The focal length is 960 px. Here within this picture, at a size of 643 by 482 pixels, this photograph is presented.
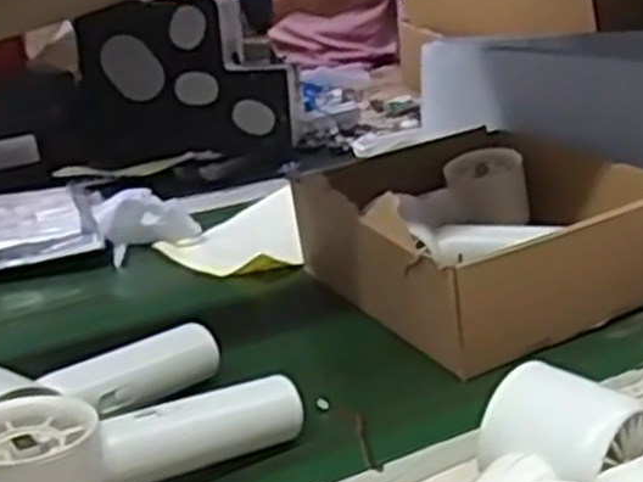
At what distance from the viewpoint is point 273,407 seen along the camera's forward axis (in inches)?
18.75

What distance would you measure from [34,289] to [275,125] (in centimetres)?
26.2

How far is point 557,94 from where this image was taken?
2.231 ft

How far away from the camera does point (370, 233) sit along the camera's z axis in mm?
563

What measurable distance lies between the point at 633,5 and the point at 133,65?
1.479 feet

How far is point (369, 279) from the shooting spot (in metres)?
0.59

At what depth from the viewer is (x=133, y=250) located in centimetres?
74.9

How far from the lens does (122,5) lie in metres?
0.87

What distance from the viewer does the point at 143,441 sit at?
1.461ft

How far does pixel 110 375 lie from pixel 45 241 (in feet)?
0.85

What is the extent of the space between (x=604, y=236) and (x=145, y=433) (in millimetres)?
271

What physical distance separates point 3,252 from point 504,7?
46.4cm

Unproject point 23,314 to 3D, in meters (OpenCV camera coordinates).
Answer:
(-0.213, 0.054, 0.755)

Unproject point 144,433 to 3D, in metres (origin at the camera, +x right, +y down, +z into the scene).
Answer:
(-0.076, 0.085, 0.447)

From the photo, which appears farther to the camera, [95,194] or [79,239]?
[95,194]

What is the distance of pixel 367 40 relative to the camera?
1.56 m

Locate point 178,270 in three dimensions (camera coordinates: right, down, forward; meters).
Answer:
(-0.101, 0.022, 0.738)

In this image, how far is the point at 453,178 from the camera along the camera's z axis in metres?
0.69

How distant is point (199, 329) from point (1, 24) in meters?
0.38
